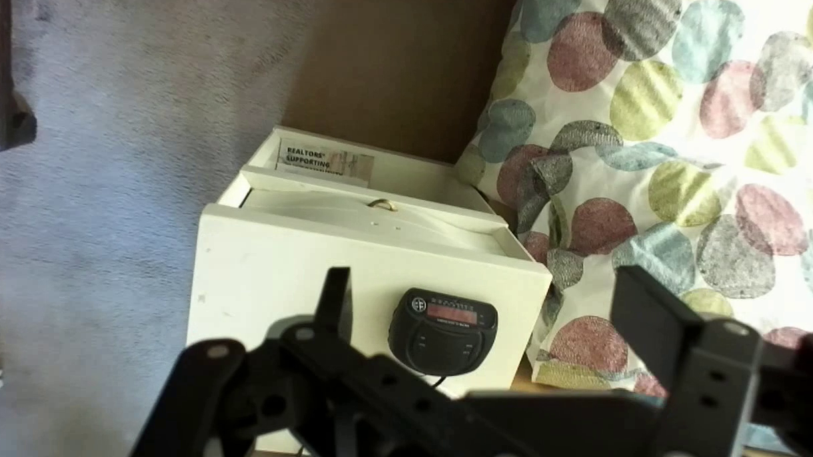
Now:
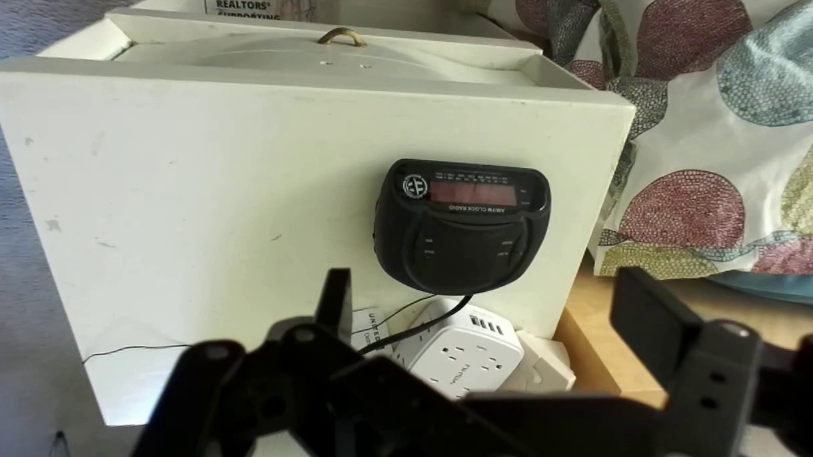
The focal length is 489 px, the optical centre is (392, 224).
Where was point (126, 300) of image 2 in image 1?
hidden
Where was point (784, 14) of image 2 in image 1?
[653, 229]
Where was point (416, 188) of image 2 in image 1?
[419, 305]
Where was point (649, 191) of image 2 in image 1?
[569, 326]
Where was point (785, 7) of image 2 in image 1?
[655, 224]
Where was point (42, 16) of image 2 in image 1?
[154, 136]
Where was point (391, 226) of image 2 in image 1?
[402, 326]
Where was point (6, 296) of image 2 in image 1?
[47, 345]
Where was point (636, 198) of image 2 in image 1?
[561, 330]
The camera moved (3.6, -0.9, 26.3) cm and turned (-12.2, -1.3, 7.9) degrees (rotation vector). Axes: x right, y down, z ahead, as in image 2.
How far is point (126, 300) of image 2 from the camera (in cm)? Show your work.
Match in image 1: hidden, so can't triangulate
Estimated depth: about 41.2 cm
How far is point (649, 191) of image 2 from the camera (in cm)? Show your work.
Match in image 1: (569, 326)
Lens distortion: small
Without the rotation = (569, 326) rotated by (12.2, 1.3, -7.9) degrees = (584, 195)
Parallax in x = 584 - 649 = -65 px
Pixels from centre = 584 - 392 = 192 px
Depth = (focal length * move right - pixels from centre * move ahead) / parallax = (489 * 3.6 - 192 * 26.3) / (-65) = (1760.4 - 5049.6) / (-65) = -3289.2 / (-65) = 50.6 cm
